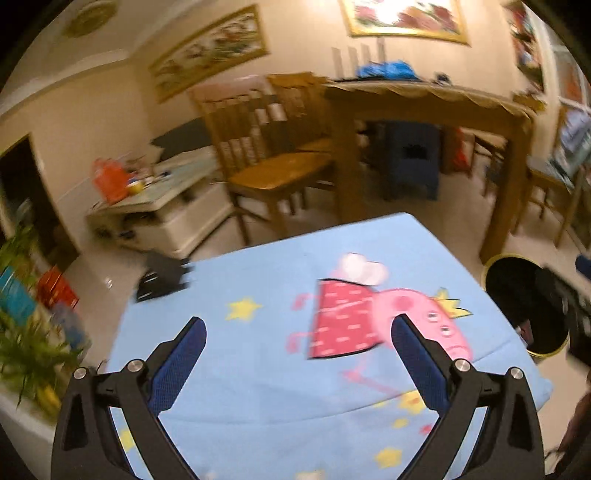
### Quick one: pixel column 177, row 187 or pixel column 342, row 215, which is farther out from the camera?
Pixel column 177, row 187

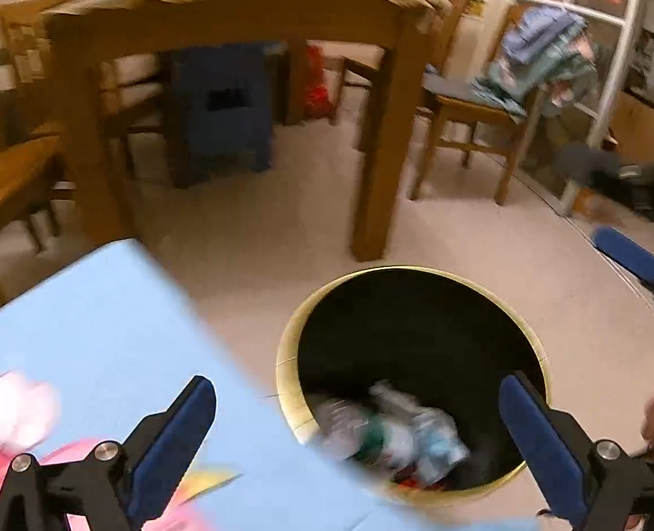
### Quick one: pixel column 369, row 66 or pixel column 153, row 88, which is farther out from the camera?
Pixel column 369, row 66

